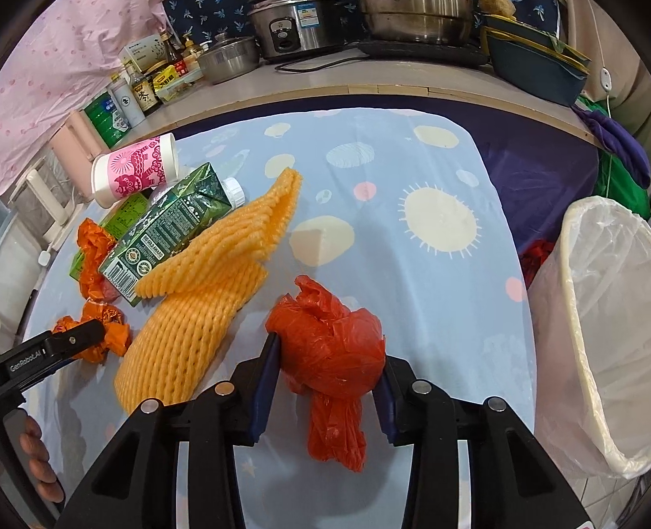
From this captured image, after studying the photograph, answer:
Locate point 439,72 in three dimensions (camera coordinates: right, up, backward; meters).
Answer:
(0.197, 0.337, -0.326)

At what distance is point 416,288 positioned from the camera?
15.2 centimetres

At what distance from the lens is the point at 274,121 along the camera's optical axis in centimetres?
31.7

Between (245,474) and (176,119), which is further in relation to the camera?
(176,119)

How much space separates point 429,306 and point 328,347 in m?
0.08

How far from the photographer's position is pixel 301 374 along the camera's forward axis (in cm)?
9.5

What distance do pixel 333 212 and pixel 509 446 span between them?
0.596 ft

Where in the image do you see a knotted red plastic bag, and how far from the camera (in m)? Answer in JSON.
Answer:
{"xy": [326, 329], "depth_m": 0.095}

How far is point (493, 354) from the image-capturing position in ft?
0.40

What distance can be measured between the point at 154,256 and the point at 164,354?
7.9 centimetres

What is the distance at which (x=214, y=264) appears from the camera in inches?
4.39

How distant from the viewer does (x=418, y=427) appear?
0.196 feet

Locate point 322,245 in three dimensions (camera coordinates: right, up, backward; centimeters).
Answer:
(-0.2, 1.3, -18.0)

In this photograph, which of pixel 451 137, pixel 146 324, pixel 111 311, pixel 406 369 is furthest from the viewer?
pixel 451 137

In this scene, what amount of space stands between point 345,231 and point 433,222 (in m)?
0.07

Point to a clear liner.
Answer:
(606,329)

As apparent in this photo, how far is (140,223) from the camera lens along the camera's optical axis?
154mm

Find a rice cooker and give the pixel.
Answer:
(297,21)

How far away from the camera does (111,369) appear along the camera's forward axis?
144mm

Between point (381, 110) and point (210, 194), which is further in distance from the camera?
point (381, 110)
